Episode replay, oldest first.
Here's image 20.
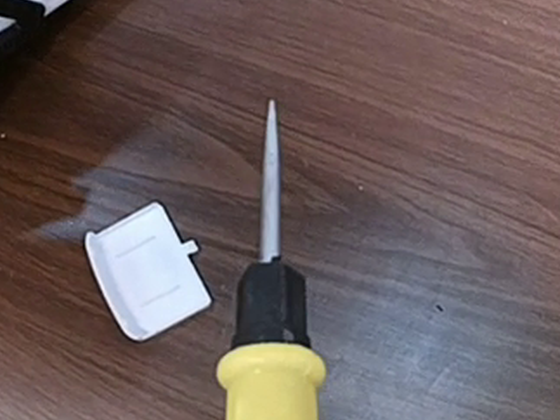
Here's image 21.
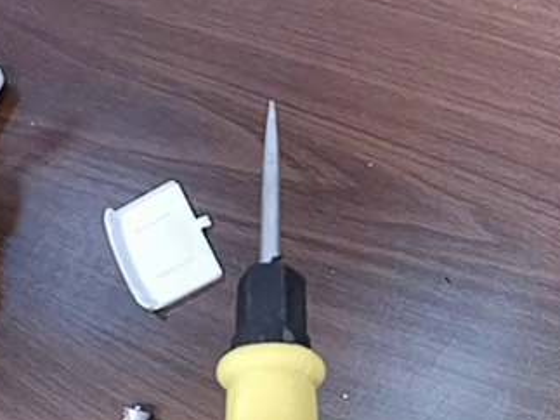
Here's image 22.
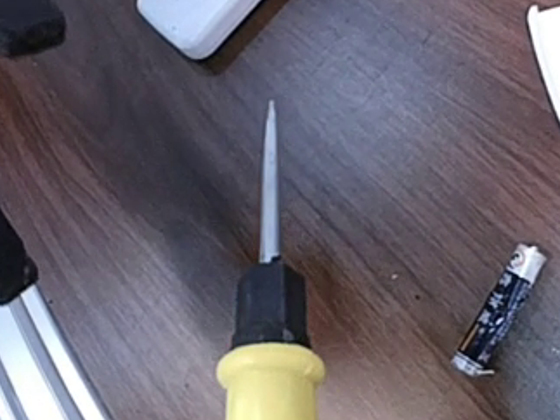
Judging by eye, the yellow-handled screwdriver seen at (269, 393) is 9.1 centimeters from the camera.
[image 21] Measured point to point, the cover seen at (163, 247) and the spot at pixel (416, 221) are 10.2 centimeters apart.
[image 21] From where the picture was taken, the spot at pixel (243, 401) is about 9.1 centimeters away.
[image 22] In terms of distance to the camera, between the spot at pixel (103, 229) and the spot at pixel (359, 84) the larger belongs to the spot at pixel (103, 229).
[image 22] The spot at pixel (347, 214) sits 20.4 centimeters from the camera.
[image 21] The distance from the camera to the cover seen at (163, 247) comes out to 23.7 centimeters.
